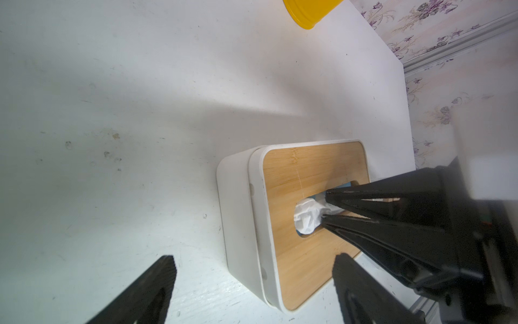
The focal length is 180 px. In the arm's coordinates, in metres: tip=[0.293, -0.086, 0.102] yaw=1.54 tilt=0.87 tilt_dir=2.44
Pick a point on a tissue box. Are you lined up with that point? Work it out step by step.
Tissue box: pixel (281, 263)
Going straight down, the gripper lands at: (196, 232)
Gap right in the image ~ 0.039 m
Gap up in the image ~ -0.015 m
Image right, in the arm's axes = (cos(yaw), sin(yaw)) = (cos(1.54), sin(1.54)) = (0.031, 1.000)
Image up, in the arm's axes = (-sin(yaw), cos(yaw)) = (-1.000, 0.031)
Move = gap right * image right + gap up * image up = 0.039 * (0.031, 1.000) + (-0.015) * (-1.000, 0.031) = (0.016, 0.039) m
Target = tip + move = (0.293, -0.086) + (0.016, 0.039) = (0.309, -0.047) m
Length of the move = sqrt(0.016**2 + 0.039**2) = 0.042 m
Lined up (within 0.02 m)? 0.042 >= 0.02, so no
